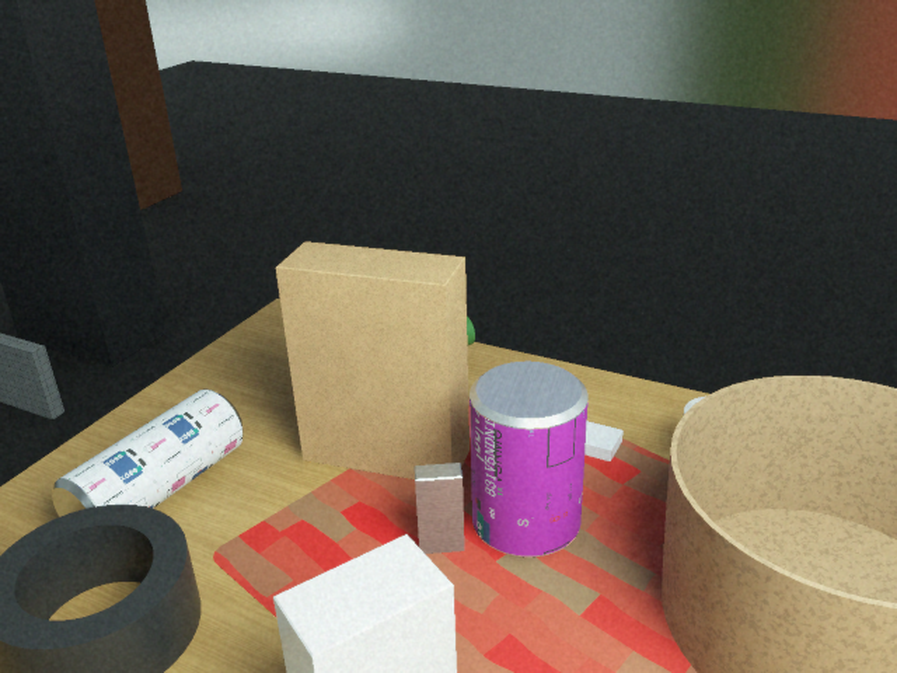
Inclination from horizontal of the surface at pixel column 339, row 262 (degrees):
0
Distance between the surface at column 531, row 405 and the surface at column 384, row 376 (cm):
12.3
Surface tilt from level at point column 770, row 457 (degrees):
87
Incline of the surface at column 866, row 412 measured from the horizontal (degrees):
88
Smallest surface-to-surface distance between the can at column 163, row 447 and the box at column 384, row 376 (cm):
4.4
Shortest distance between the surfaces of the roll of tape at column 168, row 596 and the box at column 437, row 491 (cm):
14.1
